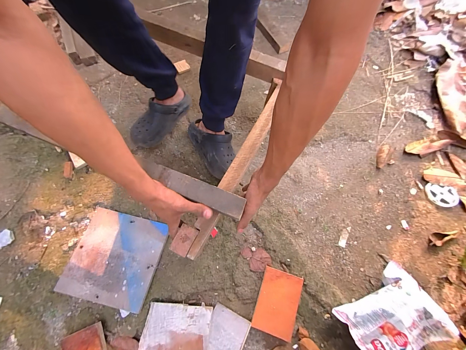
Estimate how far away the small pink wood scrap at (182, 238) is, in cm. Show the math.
Edge pixels: (190, 226), (176, 253)
True size: about 6.5 cm
Size in the image = sqrt((190 - 176)^2 + (253 - 226)^2) = 30 px
Focal length: about 210 px
Distance from the camera = focal length * true size / size in the image = 210 * 6.5 / 30 = 45.5 cm
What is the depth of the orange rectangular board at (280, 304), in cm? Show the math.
Edge pixels: (287, 272), (270, 335)
True size: about 18.6 cm
Size in the image = sqrt((287 - 270)^2 + (335 - 272)^2) = 65 px
Distance from the camera = focal length * true size / size in the image = 210 * 18.6 / 65 = 60.1 cm
